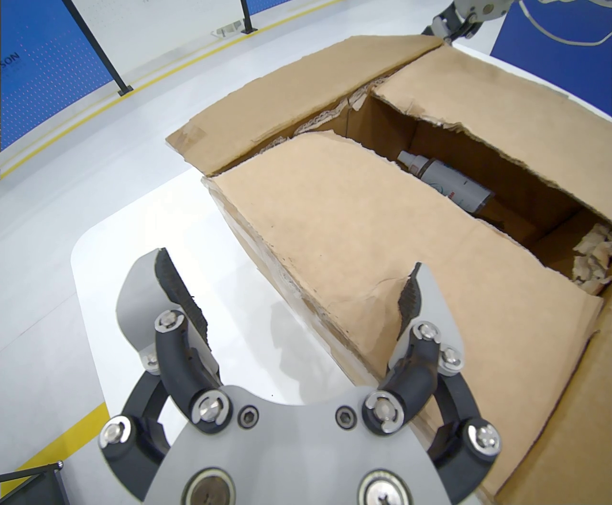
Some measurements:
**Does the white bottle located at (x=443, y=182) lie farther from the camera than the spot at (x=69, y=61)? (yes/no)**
No

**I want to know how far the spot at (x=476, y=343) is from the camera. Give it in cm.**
Estimated at 11.2 cm.

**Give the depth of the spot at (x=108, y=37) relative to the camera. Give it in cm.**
About 162.3 cm.

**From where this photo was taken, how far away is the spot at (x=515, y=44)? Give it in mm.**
Roughly 618 mm.

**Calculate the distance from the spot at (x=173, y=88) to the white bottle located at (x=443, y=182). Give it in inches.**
About 93.7 in apart.

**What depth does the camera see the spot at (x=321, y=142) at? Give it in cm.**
It's roughly 19.2 cm from the lens.

